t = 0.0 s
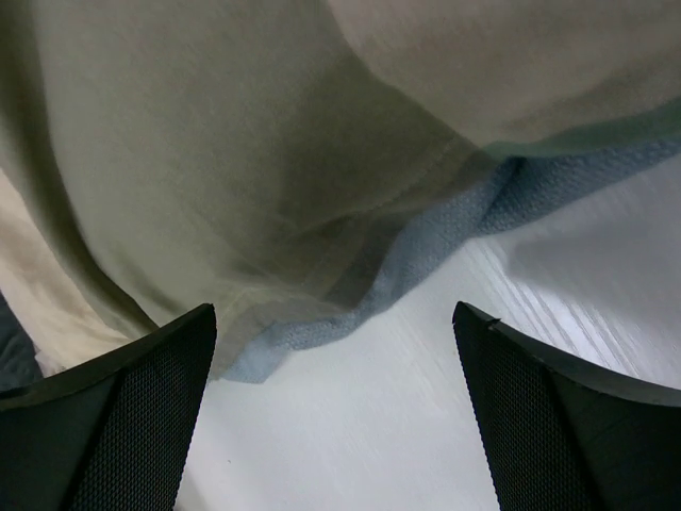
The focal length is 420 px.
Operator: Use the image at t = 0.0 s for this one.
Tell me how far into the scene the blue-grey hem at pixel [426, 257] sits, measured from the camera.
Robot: The camera is 15.4 cm from the blue-grey hem at pixel [426, 257].
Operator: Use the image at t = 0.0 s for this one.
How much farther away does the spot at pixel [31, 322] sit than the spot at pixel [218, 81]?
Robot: About 26.0 cm further away.
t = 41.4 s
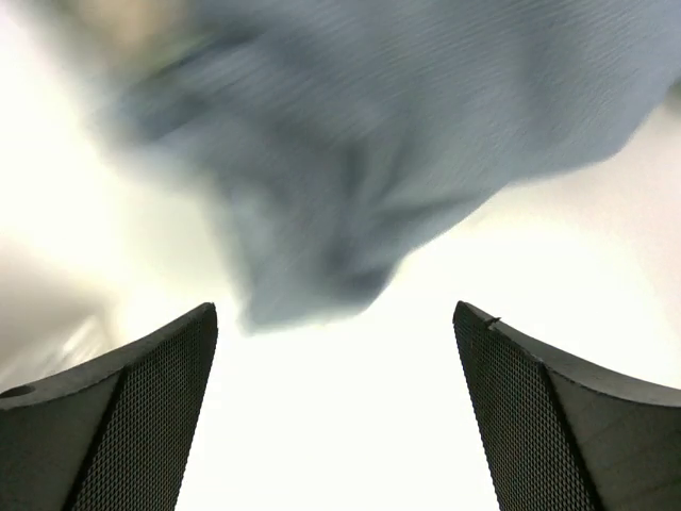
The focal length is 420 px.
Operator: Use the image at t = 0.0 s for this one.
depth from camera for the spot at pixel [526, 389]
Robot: Its depth is about 9.4 cm.
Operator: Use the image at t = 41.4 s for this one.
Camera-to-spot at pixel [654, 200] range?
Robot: 23.0 cm or so.
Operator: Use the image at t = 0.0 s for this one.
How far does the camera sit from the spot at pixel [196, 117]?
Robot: The spot at pixel [196, 117] sits about 10.7 cm away.
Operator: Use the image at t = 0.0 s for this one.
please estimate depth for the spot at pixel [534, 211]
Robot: The spot at pixel [534, 211] sits about 13.5 cm away.
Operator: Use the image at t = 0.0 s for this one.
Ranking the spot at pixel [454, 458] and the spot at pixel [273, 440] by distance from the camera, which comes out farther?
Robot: Probably the spot at pixel [273, 440].
